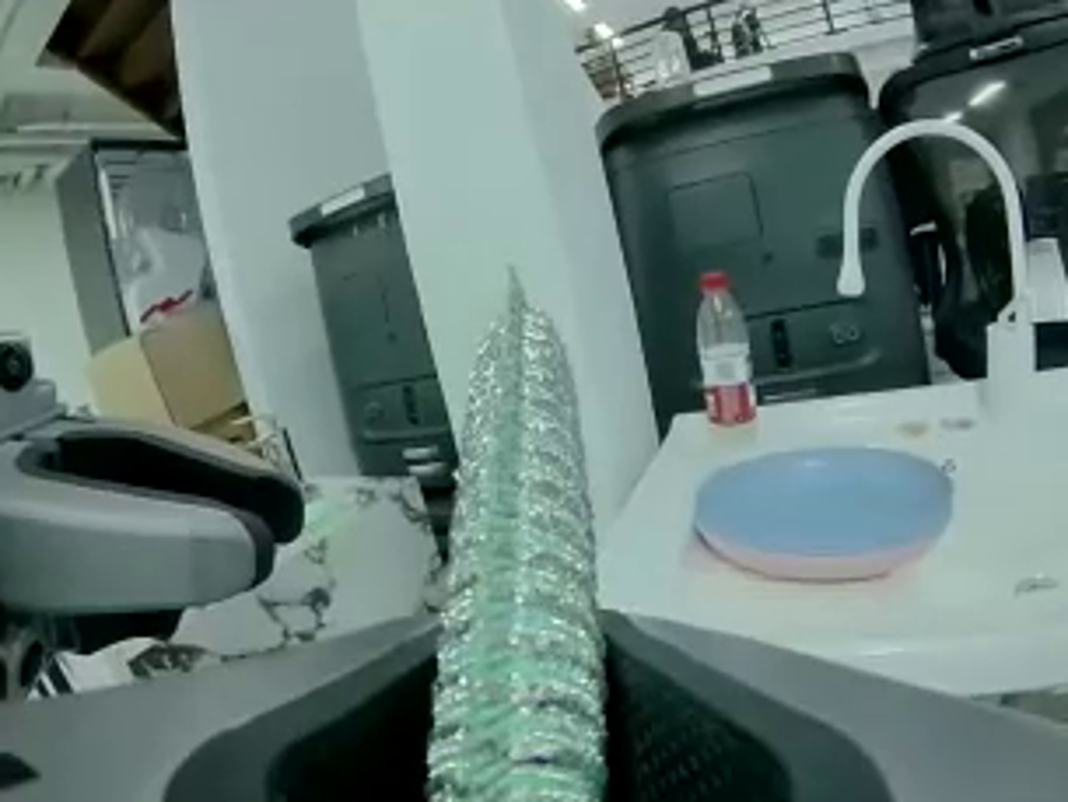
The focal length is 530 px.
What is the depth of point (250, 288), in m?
1.251
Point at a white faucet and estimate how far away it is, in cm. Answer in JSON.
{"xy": [1013, 351], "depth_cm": 48.9}
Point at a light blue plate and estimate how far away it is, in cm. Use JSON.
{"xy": [824, 502], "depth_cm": 50.7}
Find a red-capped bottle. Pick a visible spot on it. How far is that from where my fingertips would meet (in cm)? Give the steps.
Where the fingertips would meet: at (501, 599), depth ≈ 10.7 cm
Red-capped bottle: at (723, 355), depth ≈ 63.6 cm
Ahead = object depth − fingertip depth = 63.6 − 10.7 = 52.9 cm
Right of the fingertips ≈ 24.2 cm
Down from the fingertips ≈ -4.8 cm
Total distance = √(ahead² + right² + down²) = √(52.9² + 24.2² + (-4.8)²) = 58.4 cm
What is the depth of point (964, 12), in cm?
70.3
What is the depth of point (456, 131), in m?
0.613
